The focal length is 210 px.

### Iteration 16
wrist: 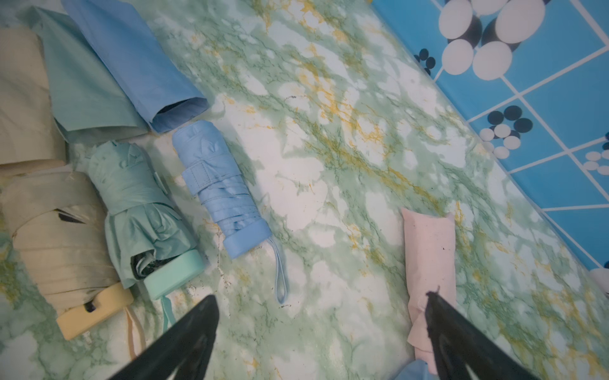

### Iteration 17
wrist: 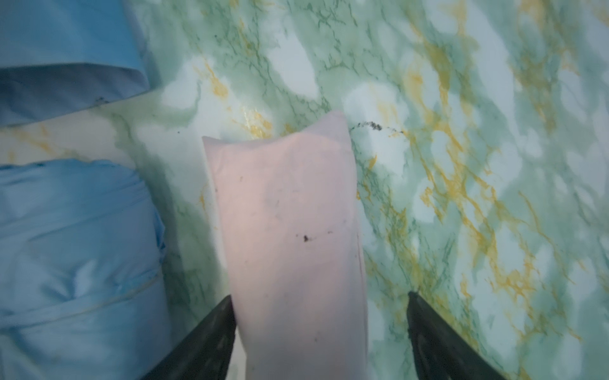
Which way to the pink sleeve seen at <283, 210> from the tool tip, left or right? left
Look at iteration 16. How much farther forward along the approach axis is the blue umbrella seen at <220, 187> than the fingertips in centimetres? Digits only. 15.9
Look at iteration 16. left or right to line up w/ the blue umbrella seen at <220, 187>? left
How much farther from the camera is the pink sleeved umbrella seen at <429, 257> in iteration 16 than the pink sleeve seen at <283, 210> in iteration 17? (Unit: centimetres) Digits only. 19.5
